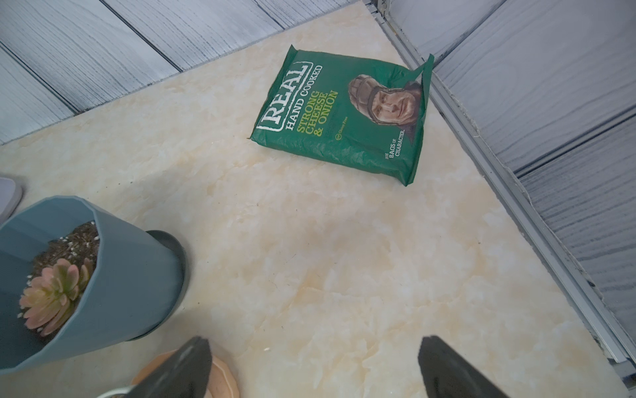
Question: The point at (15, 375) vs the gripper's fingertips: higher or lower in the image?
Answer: lower

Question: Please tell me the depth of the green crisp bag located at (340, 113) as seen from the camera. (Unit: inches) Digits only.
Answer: 12.4

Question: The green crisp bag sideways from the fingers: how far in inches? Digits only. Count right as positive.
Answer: 1.3

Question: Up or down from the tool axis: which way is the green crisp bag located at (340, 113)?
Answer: up

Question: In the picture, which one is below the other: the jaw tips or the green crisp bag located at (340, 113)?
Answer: the jaw tips

